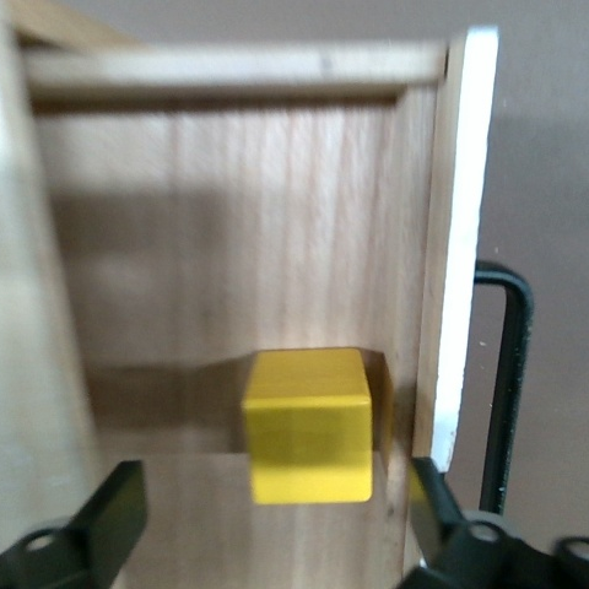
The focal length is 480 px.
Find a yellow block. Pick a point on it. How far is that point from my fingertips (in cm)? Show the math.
Where the fingertips would meet: at (277, 469), depth ≈ 16.4 cm
Yellow block: at (307, 425), depth ≈ 16.3 cm
Ahead = object depth − fingertip depth = 16.3 − 16.4 = -0.1 cm
Right of the fingertips ≈ 1.0 cm
Down from the fingertips ≈ -1.6 cm
Straight-line distance = √(ahead² + right² + down²) = √((-0.1)² + 1.0² + (-1.6)²) = 1.9 cm
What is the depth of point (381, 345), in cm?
19.4
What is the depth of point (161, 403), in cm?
20.6
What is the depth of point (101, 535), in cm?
11.8
